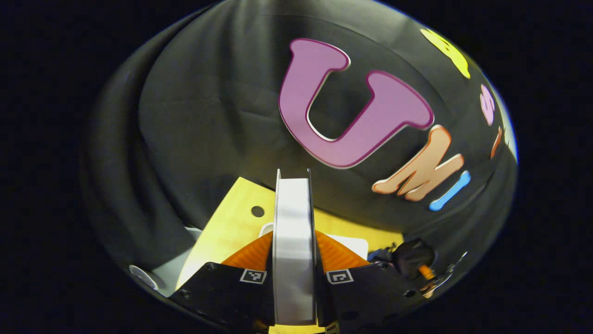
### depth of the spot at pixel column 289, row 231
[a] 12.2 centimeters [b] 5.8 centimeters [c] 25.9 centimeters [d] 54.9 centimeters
a

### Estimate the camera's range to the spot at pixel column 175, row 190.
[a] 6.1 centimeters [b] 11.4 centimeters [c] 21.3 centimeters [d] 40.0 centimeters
d

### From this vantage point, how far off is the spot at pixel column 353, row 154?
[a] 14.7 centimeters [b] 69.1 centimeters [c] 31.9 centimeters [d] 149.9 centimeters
c

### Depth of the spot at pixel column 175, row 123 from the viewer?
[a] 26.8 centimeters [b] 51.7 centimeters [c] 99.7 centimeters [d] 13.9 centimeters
a

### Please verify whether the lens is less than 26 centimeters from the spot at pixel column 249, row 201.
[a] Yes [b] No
b

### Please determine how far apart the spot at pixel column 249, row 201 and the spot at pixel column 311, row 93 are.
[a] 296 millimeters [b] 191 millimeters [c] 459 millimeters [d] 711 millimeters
c

